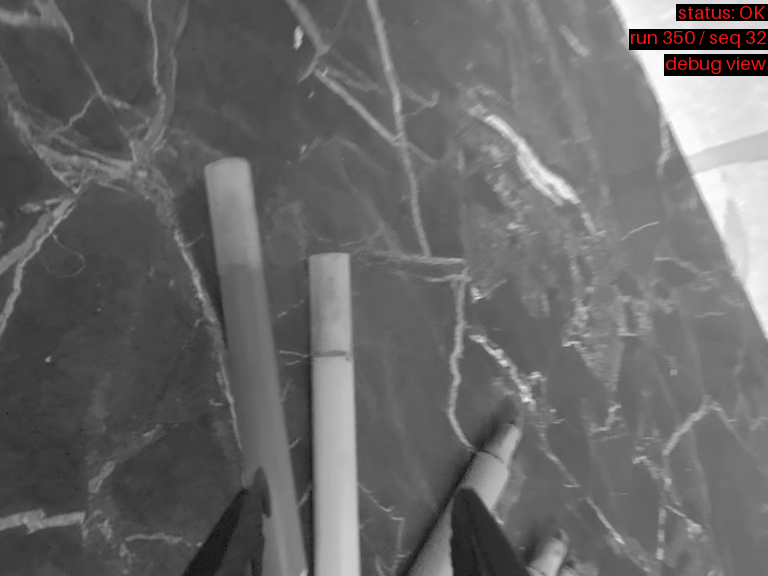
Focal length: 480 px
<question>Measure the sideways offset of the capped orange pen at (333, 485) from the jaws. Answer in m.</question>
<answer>0.007 meters to the left</answer>
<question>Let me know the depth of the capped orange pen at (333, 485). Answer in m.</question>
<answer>0.164 meters</answer>
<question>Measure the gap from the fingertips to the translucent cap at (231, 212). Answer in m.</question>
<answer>0.101 meters</answer>
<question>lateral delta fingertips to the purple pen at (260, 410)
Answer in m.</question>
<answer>0.030 meters to the left</answer>
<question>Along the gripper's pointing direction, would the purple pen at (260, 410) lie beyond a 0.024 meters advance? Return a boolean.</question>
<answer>True</answer>
